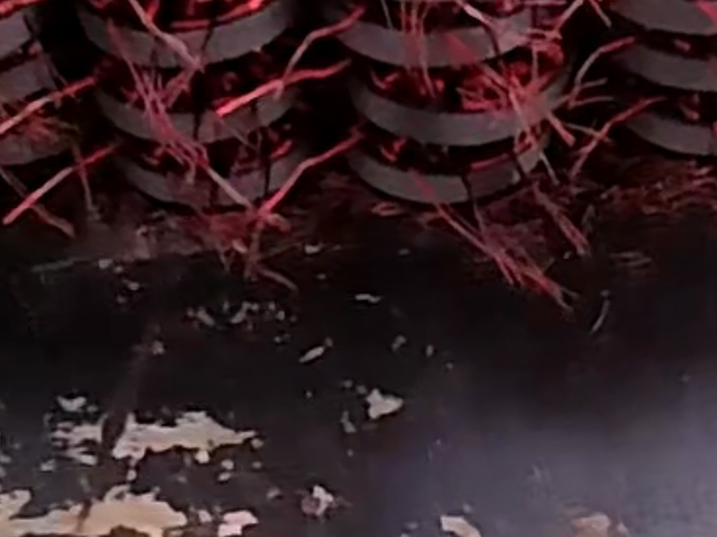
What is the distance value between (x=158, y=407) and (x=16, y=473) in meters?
0.051

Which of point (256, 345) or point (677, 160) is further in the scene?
point (677, 160)

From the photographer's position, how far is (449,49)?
393 mm

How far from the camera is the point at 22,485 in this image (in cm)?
39.0

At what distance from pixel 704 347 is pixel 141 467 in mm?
200

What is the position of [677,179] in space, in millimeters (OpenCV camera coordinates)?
(127, -36, 457)

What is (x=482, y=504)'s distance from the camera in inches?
14.91

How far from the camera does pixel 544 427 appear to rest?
0.395 metres

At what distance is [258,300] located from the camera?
1.410 ft

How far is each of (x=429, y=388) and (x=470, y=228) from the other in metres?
0.062

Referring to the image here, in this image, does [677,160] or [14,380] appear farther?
[677,160]

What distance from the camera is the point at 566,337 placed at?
16.30 inches

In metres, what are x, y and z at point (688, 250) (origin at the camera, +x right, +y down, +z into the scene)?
(0.125, -0.007, 0.437)

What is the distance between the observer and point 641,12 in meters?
0.411

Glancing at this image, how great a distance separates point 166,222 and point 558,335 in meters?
0.158

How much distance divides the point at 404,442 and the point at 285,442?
40 millimetres

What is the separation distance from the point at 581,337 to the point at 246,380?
0.394 feet

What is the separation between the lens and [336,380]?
409mm

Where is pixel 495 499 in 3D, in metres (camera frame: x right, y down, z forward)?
(0.045, 0.074, 0.380)

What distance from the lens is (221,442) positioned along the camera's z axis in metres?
0.396
